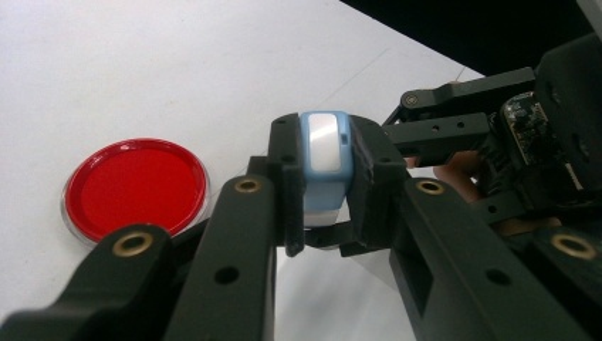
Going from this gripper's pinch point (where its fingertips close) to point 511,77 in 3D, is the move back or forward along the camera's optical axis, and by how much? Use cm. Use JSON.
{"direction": "forward", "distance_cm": 2.4}

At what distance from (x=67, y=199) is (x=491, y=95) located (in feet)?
0.72

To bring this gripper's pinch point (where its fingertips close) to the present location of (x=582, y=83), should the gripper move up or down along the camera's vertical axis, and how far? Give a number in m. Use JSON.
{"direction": "up", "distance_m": 0.022}

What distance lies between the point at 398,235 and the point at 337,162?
30mm

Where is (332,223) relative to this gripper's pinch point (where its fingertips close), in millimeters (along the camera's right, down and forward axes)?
(9, 28, 25)

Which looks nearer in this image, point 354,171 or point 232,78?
point 354,171

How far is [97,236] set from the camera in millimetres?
159

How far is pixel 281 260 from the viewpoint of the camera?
0.19 metres

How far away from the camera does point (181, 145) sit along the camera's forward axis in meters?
0.23

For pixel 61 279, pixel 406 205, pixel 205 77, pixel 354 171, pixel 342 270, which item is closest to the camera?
pixel 406 205

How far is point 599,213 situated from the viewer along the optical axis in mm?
111

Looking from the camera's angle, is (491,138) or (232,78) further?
(232,78)

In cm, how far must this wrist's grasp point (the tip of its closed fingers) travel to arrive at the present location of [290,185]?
2.7

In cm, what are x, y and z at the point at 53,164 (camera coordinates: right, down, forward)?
(-15.7, -0.4, 19.4)

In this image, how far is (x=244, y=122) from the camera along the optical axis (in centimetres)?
25.5

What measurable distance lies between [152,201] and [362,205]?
13.9 cm

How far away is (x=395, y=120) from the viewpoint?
0.15 metres

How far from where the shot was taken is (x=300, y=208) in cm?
8.7

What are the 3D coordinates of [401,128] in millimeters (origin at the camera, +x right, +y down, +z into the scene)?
(46, -19, 141)

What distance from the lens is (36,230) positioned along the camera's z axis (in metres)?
0.17

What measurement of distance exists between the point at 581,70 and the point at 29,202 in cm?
26.0

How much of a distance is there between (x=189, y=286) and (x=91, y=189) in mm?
161

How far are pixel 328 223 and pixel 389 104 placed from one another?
22.3 centimetres

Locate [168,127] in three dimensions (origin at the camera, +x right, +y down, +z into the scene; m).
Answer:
(-0.101, -0.033, 0.233)

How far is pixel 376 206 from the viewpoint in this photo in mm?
87

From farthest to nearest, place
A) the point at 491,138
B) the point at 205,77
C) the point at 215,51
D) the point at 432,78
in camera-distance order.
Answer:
the point at 432,78, the point at 215,51, the point at 205,77, the point at 491,138
